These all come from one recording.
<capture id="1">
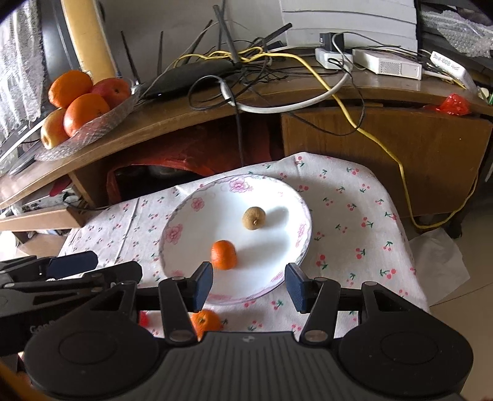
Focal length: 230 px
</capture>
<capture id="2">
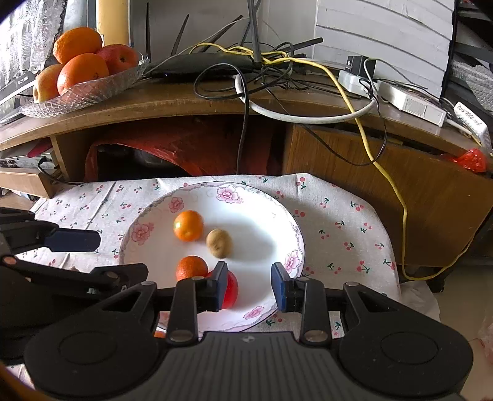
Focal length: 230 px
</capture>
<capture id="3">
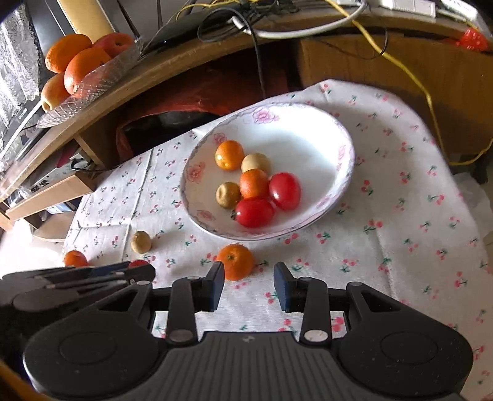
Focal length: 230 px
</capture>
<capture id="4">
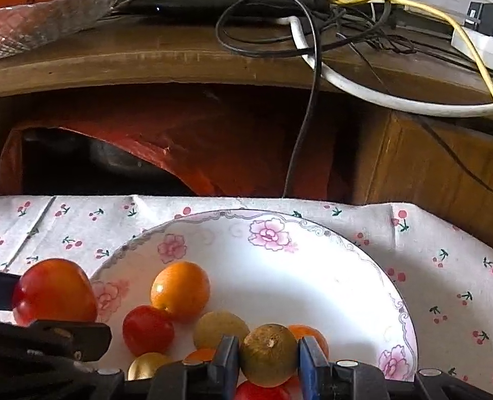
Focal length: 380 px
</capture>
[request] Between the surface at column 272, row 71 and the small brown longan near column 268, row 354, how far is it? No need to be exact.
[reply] Around 172 millimetres, point to point.
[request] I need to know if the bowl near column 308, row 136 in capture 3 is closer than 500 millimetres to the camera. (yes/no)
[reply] Yes
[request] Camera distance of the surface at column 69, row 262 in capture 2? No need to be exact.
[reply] Approximately 224 millimetres.
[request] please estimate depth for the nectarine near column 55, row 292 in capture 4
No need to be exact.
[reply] Somewhere near 154 millimetres.
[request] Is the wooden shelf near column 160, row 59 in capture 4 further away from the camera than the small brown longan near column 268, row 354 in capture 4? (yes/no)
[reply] Yes
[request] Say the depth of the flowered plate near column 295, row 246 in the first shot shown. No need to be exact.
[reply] 242 millimetres or so.
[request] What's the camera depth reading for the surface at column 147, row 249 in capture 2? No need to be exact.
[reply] Maybe 229 millimetres.
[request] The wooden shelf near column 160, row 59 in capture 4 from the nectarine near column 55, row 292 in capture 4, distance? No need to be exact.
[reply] Just about 157 millimetres.
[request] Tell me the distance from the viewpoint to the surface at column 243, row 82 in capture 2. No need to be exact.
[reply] The camera is 222 millimetres from the surface at column 243, row 82 in capture 2.
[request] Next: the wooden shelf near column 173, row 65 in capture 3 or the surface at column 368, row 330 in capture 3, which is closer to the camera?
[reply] The surface at column 368, row 330 in capture 3, I think.
